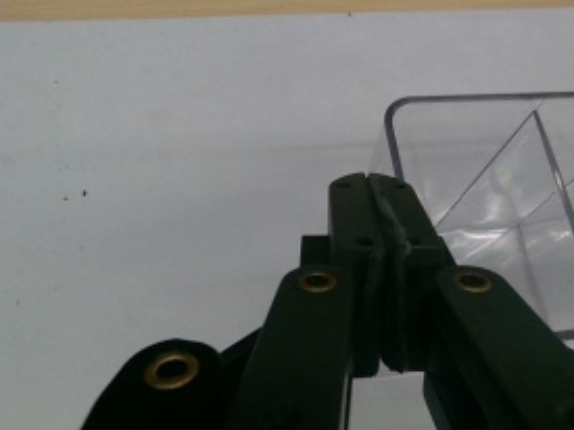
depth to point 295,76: 24.0 cm
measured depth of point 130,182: 21.7 cm
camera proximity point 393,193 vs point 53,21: point 393,193
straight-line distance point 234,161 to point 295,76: 6.0 cm
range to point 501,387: 5.3 cm
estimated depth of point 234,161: 22.1 cm
